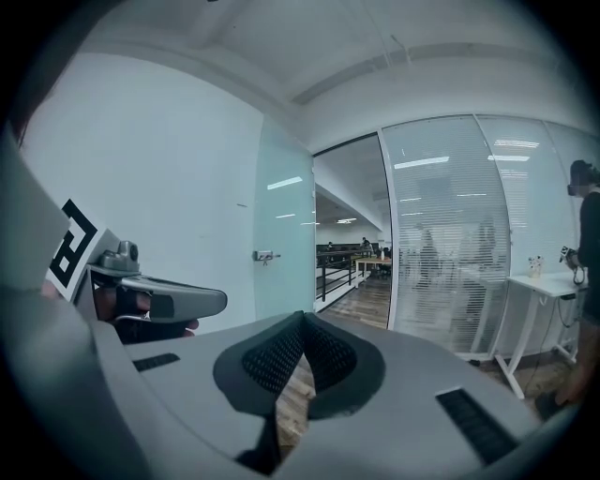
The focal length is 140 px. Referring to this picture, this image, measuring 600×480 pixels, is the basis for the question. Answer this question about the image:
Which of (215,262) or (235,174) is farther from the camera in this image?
(235,174)

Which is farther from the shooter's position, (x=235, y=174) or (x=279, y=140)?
(x=279, y=140)

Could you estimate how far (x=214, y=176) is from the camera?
99.8cm

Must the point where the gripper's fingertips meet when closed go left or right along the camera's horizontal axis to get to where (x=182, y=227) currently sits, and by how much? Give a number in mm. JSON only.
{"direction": "left", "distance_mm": 817}

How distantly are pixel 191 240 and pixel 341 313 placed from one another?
2.575 metres

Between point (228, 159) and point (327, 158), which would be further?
point (327, 158)

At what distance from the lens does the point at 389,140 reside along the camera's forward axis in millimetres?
1352

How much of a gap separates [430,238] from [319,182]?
2003mm

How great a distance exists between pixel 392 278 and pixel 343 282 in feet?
9.400

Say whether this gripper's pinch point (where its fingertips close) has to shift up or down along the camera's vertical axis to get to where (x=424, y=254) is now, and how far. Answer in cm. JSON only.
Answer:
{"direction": "down", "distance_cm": 6.3}

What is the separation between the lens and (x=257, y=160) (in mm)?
1347

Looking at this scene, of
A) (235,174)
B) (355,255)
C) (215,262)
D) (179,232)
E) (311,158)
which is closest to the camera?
(179,232)

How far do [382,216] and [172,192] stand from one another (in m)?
4.778

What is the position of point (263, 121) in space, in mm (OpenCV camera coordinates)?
(-450, -1462, 1387)

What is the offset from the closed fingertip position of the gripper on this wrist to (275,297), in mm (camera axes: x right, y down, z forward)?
(-242, 471, 1196)

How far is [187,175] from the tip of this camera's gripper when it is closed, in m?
1.221

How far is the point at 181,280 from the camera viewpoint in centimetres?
79.6

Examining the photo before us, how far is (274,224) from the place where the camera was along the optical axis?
137.0cm

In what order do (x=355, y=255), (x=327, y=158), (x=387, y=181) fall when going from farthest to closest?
(x=355, y=255)
(x=327, y=158)
(x=387, y=181)

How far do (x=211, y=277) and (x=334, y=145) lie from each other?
2.224 metres

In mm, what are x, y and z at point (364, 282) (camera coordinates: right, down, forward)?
(2334, 1482, 4958)

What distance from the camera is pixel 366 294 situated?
351.0 cm

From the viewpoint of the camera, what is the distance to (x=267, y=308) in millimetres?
1209

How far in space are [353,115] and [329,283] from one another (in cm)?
340.9

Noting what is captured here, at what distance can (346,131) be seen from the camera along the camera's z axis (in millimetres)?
1703

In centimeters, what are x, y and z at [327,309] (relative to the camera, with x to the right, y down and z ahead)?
(52.0, 132.7, 265.2)

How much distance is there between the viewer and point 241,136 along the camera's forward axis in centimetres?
117.2
